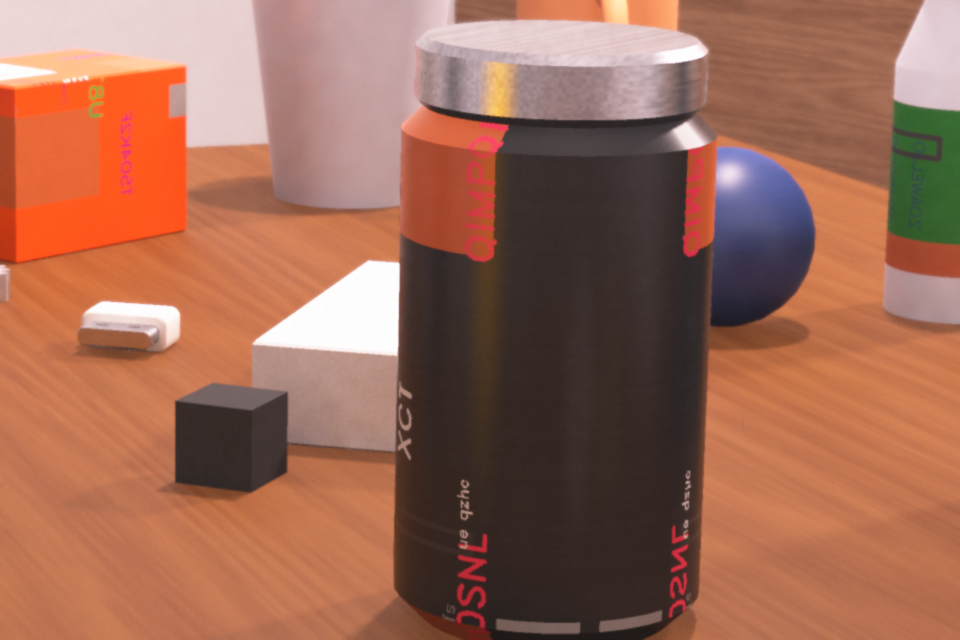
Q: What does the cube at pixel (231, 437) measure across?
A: Approximately 29 millimetres.
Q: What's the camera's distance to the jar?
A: Approximately 622 millimetres.
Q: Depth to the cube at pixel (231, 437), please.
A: Approximately 757 millimetres.
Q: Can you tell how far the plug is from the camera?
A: Approximately 898 millimetres.
